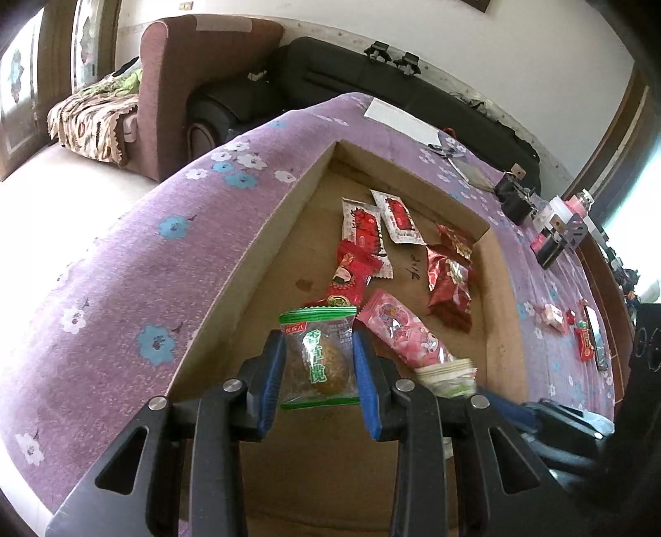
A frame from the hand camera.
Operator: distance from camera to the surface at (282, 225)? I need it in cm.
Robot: It's 16.3 centimetres away.
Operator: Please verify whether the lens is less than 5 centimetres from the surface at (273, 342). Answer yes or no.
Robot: no
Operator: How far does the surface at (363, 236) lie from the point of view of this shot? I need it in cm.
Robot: About 19.1 centimetres.
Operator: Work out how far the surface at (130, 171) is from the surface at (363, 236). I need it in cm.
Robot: Best guess: 158.2 centimetres.
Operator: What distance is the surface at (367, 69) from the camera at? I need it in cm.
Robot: Its depth is about 108.6 centimetres.
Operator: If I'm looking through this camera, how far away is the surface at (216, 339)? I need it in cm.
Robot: Looks like 10.9 centimetres.
